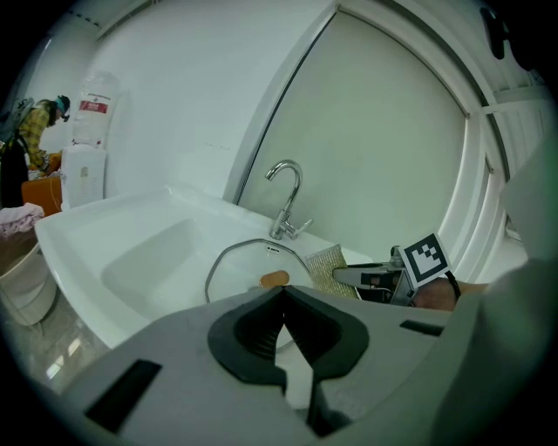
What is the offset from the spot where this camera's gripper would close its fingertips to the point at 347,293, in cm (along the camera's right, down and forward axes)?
(12.2, 8.6, 11.1)

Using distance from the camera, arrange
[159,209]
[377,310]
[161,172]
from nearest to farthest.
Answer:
1. [377,310]
2. [159,209]
3. [161,172]

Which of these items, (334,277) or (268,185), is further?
(268,185)

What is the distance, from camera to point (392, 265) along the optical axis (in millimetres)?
180

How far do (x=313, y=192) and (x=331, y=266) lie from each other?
45.8 centimetres

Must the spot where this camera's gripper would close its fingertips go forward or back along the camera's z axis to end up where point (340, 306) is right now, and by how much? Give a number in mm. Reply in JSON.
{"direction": "back", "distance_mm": 41}

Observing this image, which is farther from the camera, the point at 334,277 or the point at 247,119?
the point at 247,119

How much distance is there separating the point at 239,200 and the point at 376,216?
0.76m

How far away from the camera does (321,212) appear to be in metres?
0.66

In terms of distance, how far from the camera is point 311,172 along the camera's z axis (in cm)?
60.9

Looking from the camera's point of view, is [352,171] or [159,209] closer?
[159,209]

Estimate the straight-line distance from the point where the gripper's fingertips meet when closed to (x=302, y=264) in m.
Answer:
0.34

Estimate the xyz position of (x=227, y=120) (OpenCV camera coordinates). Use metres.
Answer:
(-0.200, -0.391, 0.412)

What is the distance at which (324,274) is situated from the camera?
0.26 meters

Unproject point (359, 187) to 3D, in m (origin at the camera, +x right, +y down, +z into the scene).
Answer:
(0.419, -0.182, 0.621)

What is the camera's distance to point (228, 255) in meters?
0.42

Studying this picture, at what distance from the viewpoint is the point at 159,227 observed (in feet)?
0.89

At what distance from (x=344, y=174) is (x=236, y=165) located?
51.5cm

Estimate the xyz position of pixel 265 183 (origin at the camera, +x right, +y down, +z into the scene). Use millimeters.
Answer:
(-71, -190, 624)

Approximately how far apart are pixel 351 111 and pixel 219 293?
0.98 metres

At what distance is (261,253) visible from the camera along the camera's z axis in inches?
17.20

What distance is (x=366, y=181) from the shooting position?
0.61 meters

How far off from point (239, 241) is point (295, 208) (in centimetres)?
34.1

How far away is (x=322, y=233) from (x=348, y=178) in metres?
0.32

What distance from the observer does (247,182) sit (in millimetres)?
623

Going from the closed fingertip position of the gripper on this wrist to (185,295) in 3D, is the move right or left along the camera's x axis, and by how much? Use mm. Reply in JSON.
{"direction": "left", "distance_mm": 249}

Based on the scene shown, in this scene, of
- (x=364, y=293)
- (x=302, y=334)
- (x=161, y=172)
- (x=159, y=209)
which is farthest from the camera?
(x=161, y=172)
